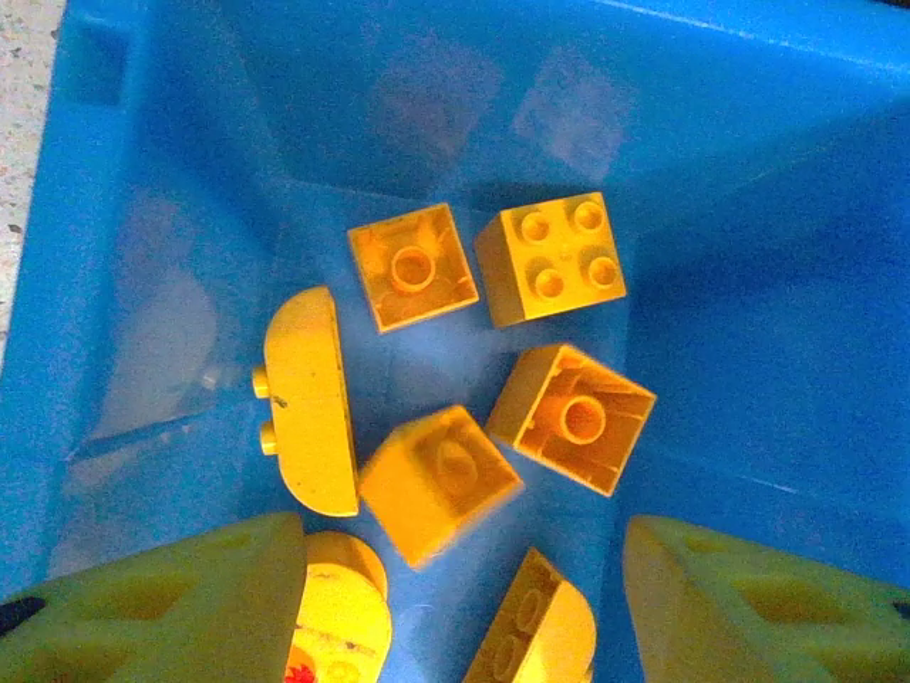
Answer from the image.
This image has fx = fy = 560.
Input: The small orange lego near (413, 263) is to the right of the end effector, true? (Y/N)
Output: N
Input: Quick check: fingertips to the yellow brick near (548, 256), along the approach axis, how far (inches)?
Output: Roughly 3.3 in
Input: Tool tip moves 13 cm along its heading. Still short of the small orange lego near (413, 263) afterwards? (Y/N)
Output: N
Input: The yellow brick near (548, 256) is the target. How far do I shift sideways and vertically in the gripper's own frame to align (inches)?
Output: Right by 0.9 in, up by 0.9 in
